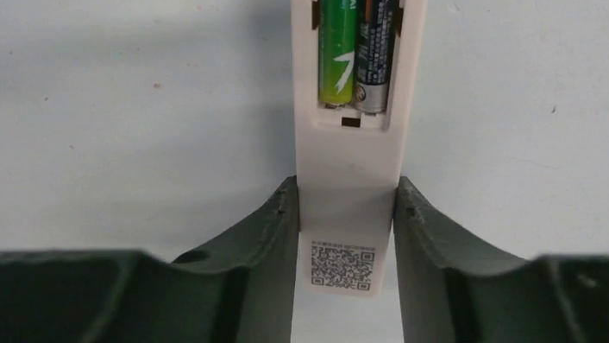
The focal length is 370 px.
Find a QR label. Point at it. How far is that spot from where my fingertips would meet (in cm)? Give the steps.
Where the fingertips would meet: at (350, 183), depth ≈ 14.9 cm
QR label: at (342, 263), depth ≈ 14.6 cm
Forward = object depth - fingertip depth = 14.6 - 14.9 = -0.3 cm
Right of the fingertips ≈ -0.3 cm
Down from the fingertips ≈ 3.1 cm
Total distance = √(forward² + right² + down²) = √((-0.3)² + (-0.3)² + 3.1²) = 3.1 cm
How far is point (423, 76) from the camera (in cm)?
12.7
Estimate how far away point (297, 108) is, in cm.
11.5
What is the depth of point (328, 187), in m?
0.129
